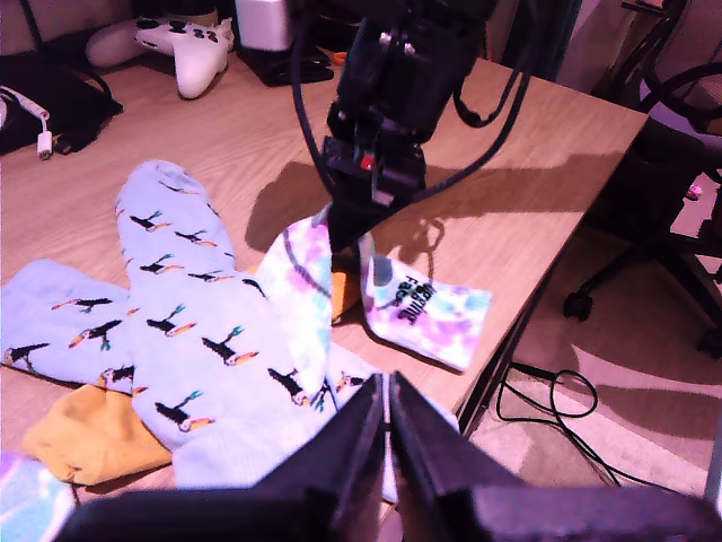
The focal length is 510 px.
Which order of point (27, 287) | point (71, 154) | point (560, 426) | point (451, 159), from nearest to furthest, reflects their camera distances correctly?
point (27, 287)
point (71, 154)
point (451, 159)
point (560, 426)

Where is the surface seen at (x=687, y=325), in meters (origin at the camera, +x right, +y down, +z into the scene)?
(0.935, 0.142, 1.505)

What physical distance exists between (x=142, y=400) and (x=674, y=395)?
4.621 ft

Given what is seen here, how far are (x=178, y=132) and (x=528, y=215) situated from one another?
347mm

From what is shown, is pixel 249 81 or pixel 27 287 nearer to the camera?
pixel 27 287

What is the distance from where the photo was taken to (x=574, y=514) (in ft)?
0.175

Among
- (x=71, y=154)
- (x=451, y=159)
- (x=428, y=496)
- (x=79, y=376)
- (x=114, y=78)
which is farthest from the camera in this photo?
(x=114, y=78)

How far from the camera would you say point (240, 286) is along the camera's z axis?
11.69 inches

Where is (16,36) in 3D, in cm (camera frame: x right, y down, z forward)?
(-38.2, -26.0, 54.9)

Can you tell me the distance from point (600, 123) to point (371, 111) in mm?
463

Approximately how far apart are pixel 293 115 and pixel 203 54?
119mm

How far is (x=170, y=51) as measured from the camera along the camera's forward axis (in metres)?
0.556

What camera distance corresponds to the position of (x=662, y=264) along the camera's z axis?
5.321 feet

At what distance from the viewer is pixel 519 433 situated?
1161mm

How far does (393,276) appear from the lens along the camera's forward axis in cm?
36.6

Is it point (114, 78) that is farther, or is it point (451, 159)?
point (114, 78)

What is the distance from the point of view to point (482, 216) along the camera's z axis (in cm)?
45.9

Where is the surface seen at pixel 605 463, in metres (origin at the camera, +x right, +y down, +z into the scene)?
(0.518, 0.408, 1.125)

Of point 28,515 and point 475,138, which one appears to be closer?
point 28,515

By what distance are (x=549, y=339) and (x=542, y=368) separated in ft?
0.369

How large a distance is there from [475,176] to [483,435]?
80.0cm

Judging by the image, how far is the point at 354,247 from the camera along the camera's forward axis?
37.3cm

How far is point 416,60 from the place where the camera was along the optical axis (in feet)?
0.828
